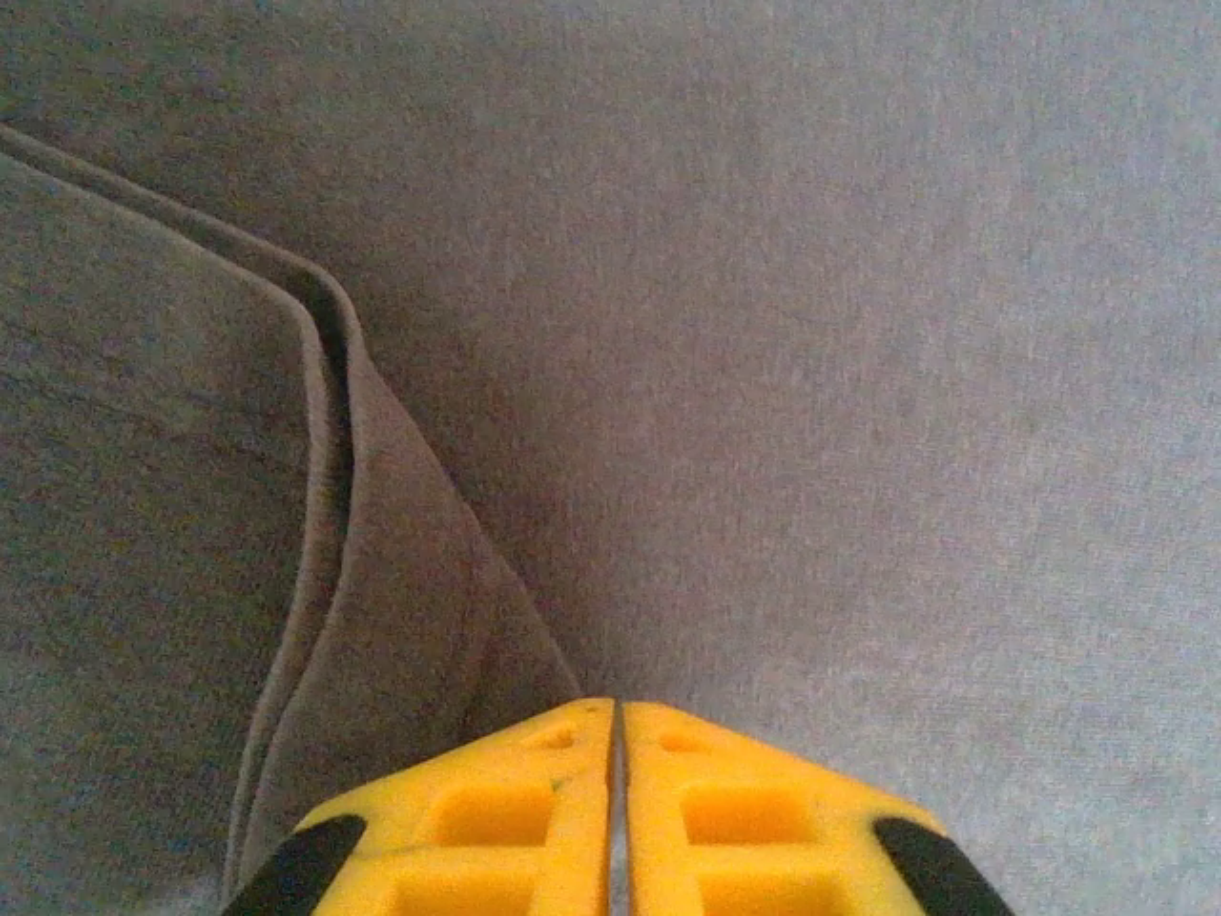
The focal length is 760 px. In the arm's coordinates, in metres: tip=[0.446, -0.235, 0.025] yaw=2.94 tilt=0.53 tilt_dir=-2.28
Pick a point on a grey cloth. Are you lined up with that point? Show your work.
Grey cloth: pixel (794, 319)
Going straight down, the gripper lands at: (591, 703)
Offset right in the image ≈ 0.031 m
Offset up in the image ≈ 0.055 m
Image right, in the arm's axes = (cos(yaw), sin(yaw)) = (cos(2.94), sin(2.94)) = (-0.980, 0.200)
Image up, in the arm's axes = (-sin(yaw), cos(yaw)) = (-0.200, -0.980)
Move = offset right · image right + offset up · image up = 0.031 · (-0.980, 0.200) + 0.055 · (-0.200, -0.980) = (-0.041, -0.048) m
Goal = tip + move = (0.446, -0.235) + (-0.041, -0.048) = (0.405, -0.283) m
Length of the move = √((-0.041)² + (-0.048)²) = 0.063 m
Lined up (within 0.02 m)? 0.063 ≥ 0.02, so no
